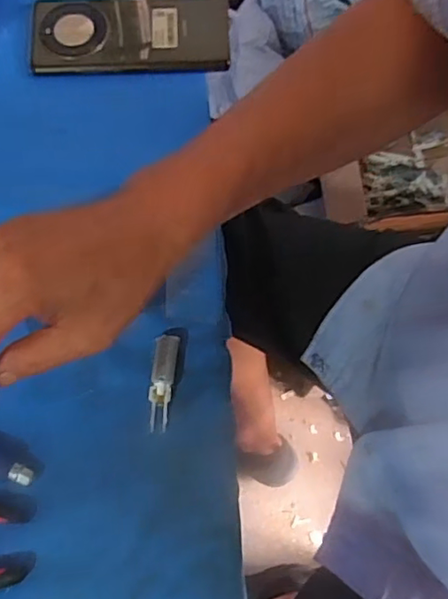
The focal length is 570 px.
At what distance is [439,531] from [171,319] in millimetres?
247

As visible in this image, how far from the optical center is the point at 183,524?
1.154 feet

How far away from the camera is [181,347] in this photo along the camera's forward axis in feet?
1.309

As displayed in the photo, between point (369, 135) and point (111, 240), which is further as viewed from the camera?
point (369, 135)

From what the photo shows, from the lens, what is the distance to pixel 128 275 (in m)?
0.298

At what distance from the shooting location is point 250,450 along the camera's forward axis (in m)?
0.889

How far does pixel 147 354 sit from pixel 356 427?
22.4 centimetres

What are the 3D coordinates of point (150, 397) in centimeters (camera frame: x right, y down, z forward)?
(-5.0, 6.7, 37.9)

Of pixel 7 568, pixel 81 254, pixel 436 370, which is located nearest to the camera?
pixel 81 254

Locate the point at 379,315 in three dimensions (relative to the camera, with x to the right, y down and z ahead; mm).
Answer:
(137, 18, 529)

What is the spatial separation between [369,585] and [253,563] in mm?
507

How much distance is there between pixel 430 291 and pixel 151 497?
0.920 feet

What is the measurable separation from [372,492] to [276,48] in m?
0.794

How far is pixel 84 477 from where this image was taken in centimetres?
36.0

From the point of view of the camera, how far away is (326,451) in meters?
0.999

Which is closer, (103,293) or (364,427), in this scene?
(103,293)

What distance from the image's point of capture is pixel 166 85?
0.492 metres

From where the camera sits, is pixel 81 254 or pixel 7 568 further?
pixel 7 568

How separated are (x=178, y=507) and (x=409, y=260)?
32.4 cm

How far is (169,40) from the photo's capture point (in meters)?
0.499

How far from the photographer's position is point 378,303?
541 millimetres

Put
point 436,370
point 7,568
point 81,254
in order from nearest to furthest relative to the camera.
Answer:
point 81,254 < point 7,568 < point 436,370

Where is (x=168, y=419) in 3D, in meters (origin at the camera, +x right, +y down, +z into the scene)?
(-0.038, 0.082, 0.375)
